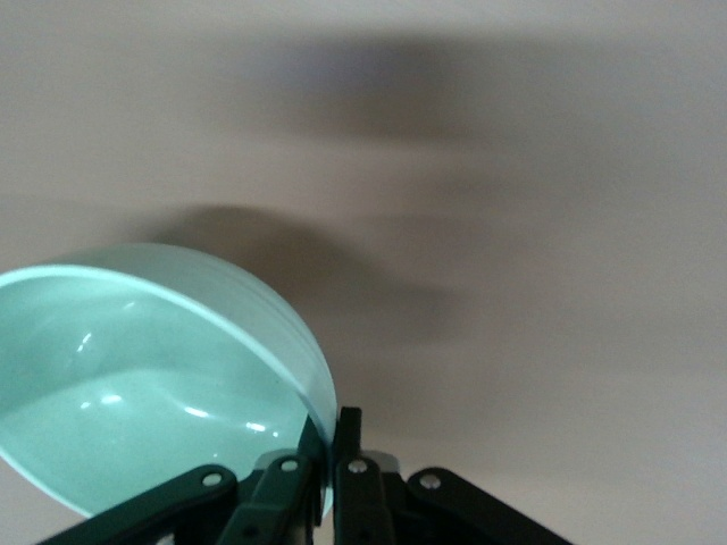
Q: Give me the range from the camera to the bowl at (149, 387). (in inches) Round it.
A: 7 inches
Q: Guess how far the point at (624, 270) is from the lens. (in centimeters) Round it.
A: 19 centimeters
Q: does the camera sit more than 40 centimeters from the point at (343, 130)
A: No
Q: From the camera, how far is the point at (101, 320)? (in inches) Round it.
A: 7 inches
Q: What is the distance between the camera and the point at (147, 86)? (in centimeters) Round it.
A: 17 centimeters
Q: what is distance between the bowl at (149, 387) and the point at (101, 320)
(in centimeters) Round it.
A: 4 centimeters
